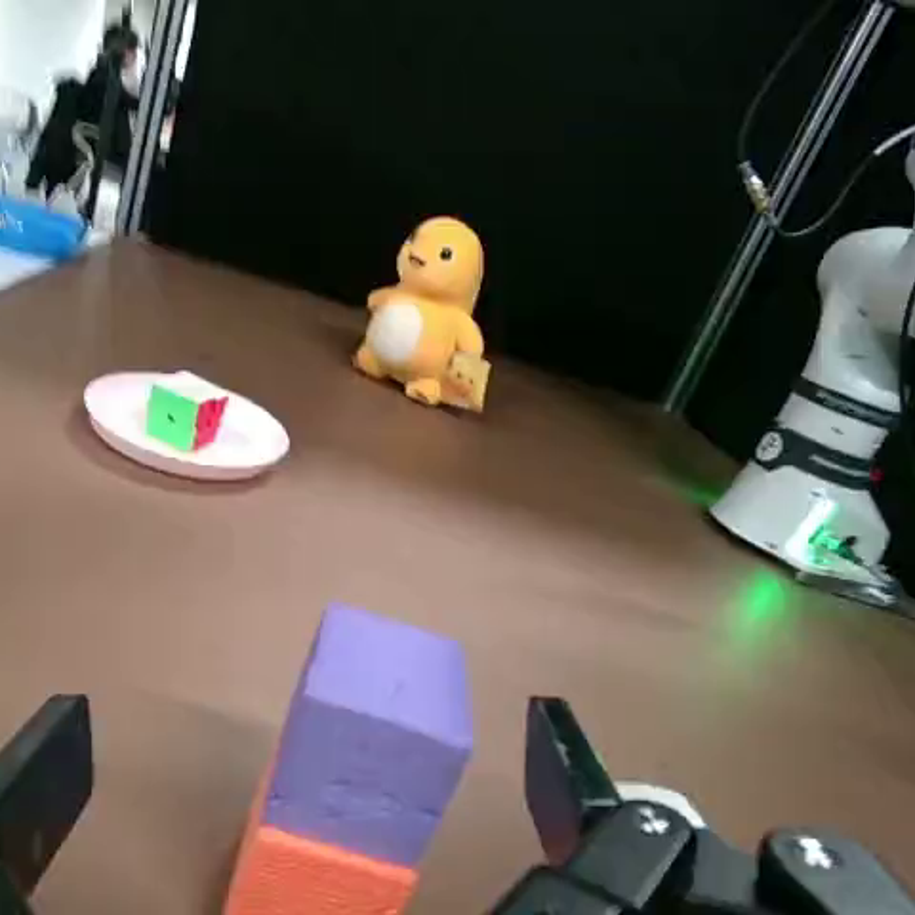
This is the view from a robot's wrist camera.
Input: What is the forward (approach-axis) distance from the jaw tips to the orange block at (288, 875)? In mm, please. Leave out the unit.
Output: 96
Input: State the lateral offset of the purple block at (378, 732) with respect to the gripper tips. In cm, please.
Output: right: 1.5
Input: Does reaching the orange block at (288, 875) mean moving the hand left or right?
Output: left
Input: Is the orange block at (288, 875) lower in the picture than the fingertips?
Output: yes
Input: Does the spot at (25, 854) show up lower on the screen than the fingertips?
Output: yes
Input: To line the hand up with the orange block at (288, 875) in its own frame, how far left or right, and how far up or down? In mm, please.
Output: left: 17, down: 110
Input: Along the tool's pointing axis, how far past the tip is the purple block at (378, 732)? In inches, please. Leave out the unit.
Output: 3.2
